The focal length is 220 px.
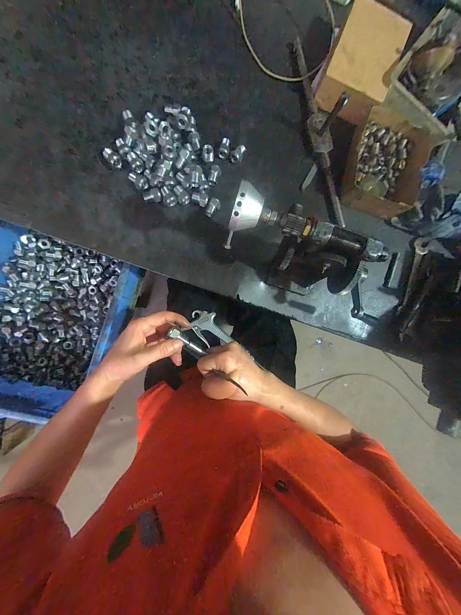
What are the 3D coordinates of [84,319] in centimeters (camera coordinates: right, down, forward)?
(-36.9, 3.0, 56.2)

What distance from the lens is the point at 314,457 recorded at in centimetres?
25.0

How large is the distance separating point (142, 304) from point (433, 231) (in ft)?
3.131

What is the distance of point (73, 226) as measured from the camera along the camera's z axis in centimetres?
38.7

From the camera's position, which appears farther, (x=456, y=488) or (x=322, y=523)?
(x=456, y=488)

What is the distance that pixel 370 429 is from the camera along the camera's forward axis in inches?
48.75

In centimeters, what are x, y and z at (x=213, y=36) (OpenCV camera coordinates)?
(-3.3, -51.6, 42.3)

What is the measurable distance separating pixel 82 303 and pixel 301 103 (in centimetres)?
65.9

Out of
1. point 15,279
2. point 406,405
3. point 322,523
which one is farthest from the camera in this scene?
point 406,405

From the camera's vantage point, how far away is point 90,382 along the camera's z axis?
0.288 metres

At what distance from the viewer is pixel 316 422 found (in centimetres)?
35.3

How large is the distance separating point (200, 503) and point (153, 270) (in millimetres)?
338

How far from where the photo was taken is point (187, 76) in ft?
1.376

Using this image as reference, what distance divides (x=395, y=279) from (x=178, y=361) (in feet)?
1.536

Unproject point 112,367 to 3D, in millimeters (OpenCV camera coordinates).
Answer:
(-148, 76, 281)

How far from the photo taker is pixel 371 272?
1.542 feet

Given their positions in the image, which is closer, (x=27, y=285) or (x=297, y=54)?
(x=297, y=54)

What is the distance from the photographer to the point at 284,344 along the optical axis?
55.5 cm

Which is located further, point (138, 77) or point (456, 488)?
point (456, 488)

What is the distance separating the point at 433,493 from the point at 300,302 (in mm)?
1625

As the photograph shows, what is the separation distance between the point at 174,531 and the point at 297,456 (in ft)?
0.450

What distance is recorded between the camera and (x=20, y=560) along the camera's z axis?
20.0cm

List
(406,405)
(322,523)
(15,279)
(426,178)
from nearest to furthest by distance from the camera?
(322,523) → (426,178) → (15,279) → (406,405)
